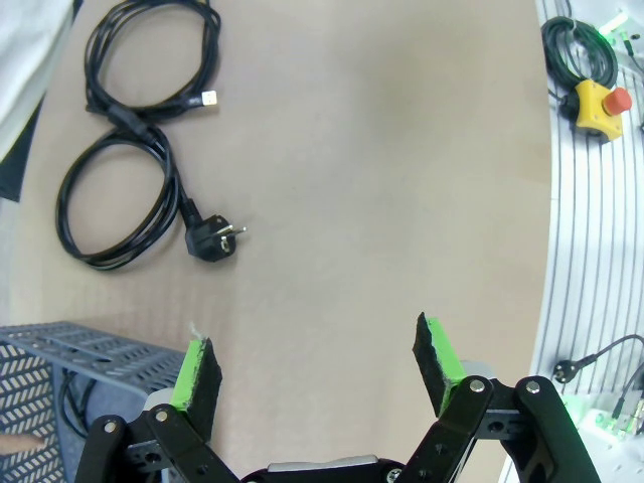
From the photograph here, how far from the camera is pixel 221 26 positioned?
1.099ft

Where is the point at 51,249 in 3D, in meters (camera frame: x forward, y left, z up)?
(0.331, 0.305, -0.003)

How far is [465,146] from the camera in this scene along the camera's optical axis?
0.322m

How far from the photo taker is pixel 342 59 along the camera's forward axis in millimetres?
329

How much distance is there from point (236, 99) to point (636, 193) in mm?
633

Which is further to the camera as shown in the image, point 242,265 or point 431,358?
point 242,265

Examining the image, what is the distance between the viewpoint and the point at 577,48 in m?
0.448

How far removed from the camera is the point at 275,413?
12.49 inches

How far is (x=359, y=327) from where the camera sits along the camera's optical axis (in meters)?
0.318

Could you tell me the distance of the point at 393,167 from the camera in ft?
1.061

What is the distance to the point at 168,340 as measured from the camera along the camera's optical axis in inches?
12.72

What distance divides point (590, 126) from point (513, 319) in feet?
1.162

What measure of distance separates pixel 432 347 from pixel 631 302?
0.575 metres

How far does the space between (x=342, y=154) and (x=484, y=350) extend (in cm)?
22.7

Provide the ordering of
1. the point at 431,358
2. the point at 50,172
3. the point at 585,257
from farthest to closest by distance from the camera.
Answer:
the point at 585,257 > the point at 50,172 > the point at 431,358

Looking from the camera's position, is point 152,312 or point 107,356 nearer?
point 107,356

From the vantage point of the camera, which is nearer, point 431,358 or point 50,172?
point 431,358

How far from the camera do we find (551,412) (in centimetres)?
8.1

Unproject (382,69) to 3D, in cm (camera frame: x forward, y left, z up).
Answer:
(32.7, -5.9, 17.4)

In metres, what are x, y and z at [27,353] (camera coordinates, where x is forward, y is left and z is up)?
(0.281, 0.311, -0.112)

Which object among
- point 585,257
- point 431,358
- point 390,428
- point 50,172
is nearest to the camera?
point 431,358

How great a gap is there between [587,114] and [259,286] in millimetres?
514

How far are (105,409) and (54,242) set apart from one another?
0.193m
